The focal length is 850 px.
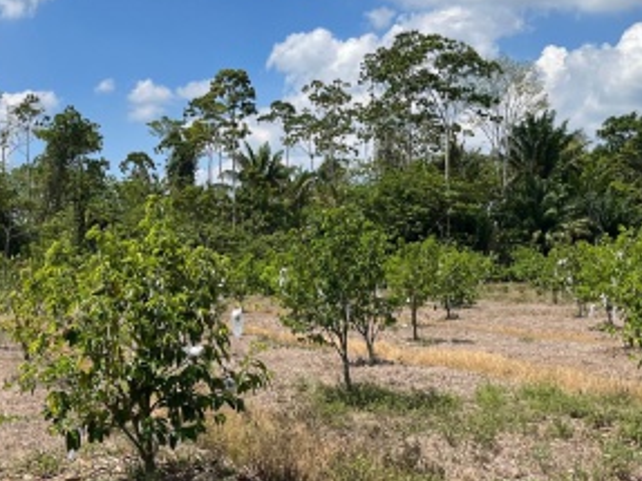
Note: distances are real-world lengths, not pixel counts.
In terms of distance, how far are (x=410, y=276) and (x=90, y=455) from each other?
13761 millimetres

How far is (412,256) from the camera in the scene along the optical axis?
22061 millimetres

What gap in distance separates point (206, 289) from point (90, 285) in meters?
0.96

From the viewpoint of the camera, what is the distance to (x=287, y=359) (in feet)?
53.8

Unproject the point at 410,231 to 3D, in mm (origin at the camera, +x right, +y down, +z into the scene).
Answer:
(4199, -384, 40154)

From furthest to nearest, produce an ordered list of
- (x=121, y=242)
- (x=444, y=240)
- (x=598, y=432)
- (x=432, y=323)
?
(x=444, y=240) > (x=432, y=323) > (x=598, y=432) > (x=121, y=242)

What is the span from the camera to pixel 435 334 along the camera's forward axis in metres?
22.0

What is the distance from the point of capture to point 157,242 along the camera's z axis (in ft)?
23.7

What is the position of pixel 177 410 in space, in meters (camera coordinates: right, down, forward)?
(-1.24, 1.48, 7.31)

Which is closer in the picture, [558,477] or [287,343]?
[558,477]

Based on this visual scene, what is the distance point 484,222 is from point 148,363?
122 ft

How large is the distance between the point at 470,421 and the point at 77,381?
15.2 feet

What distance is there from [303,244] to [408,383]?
262 centimetres

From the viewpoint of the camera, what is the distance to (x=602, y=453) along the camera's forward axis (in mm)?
8345

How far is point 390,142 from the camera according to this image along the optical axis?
174ft

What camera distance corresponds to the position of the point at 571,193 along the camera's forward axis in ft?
142

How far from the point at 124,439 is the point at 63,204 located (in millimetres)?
36806

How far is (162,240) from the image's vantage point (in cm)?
723

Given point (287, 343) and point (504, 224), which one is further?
point (504, 224)

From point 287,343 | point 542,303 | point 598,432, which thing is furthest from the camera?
point 542,303

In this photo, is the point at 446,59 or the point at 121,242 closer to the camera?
the point at 121,242

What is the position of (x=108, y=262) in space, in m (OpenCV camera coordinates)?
(-1.75, 0.19, 7.04)

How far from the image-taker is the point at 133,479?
284 inches
